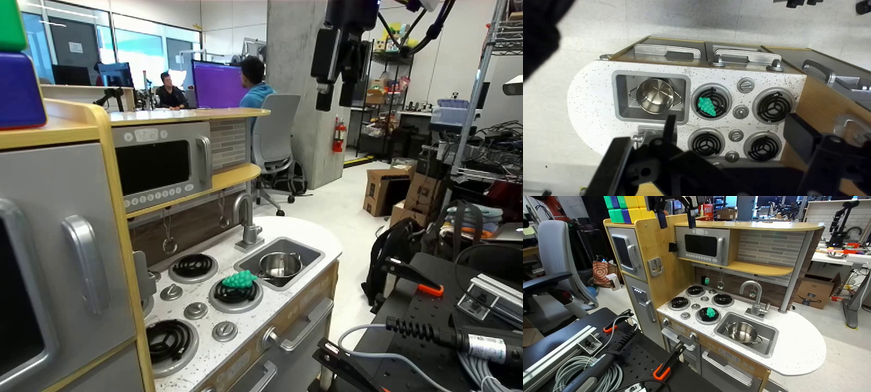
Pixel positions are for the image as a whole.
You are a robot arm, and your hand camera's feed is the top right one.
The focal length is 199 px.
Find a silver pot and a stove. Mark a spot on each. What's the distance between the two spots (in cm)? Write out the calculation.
Silver pot: at (655, 96), depth ≈ 69.9 cm
Stove: at (739, 123), depth ≈ 67.4 cm
Difference in the image plane ≈ 30.3 cm
Depth difference = 69.9 - 67.4 = 2.5 cm
Total distance = sqrt(difference in the image plane^2 + depth difference^2) = sqrt(30.3^2 + 2.5^2) = 30.4 cm
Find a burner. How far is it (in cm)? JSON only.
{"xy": [723, 101], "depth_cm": 63.2}
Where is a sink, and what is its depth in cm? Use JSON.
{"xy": [621, 93], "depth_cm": 67.6}
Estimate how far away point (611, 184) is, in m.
0.082
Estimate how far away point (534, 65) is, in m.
1.234
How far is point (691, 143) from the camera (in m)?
0.713
